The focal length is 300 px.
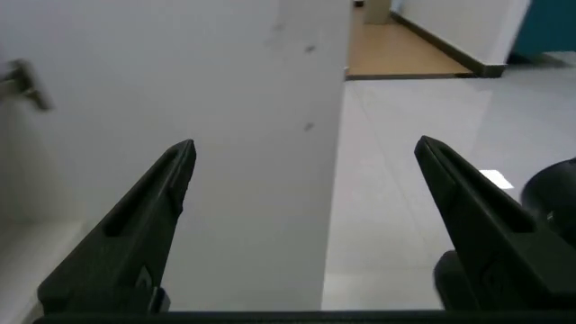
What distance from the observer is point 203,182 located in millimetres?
459

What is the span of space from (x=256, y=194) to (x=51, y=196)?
29.7 centimetres

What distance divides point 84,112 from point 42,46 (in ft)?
0.266

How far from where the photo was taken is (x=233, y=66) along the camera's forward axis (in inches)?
14.44

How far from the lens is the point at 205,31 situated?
34.3 centimetres

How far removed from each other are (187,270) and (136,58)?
15.40 inches

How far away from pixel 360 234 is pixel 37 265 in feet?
2.589

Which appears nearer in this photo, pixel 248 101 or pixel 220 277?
pixel 248 101

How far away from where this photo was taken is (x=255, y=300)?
65.9 cm

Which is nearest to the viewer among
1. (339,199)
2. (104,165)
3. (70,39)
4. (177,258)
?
(70,39)

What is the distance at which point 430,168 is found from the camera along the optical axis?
0.367 feet

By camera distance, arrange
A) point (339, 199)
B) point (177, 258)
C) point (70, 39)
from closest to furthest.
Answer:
point (70, 39), point (177, 258), point (339, 199)

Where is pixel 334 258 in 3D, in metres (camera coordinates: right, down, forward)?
(0.142, 0.272, 0.864)

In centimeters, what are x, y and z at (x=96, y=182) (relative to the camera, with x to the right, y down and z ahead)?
(-27.3, 2.4, 42.7)

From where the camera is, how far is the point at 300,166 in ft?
1.537

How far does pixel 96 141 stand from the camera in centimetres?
39.4

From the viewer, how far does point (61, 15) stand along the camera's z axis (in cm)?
31.7

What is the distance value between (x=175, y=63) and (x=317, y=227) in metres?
0.364

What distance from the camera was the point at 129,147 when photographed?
0.407 m

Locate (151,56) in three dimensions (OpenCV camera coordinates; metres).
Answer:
(-0.159, -0.130, 0.351)

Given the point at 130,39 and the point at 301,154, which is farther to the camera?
the point at 301,154

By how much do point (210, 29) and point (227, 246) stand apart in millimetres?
370
